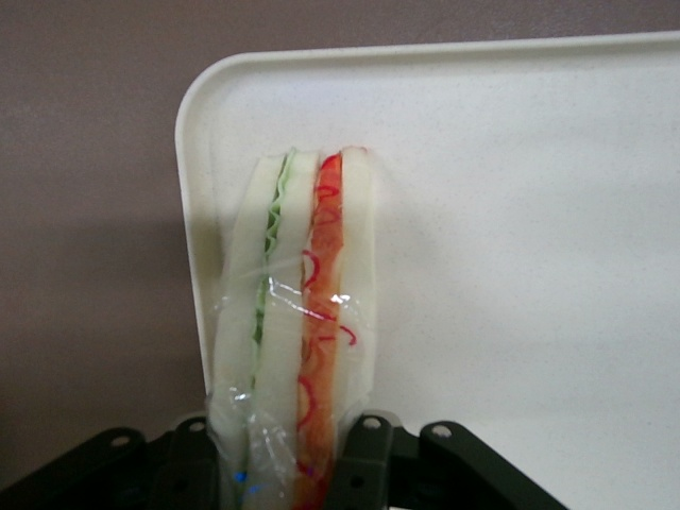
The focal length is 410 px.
Distance from the sandwich located at <299, 308> to the spot at pixel <427, 126>? (in centimeters) A rough figure will do.
10cm
does the camera sit more than 20cm from the spot at pixel <413, 489>
No
distance camera the sandwich located at <299, 308>
(in centimeters) A rough figure will do.
13cm
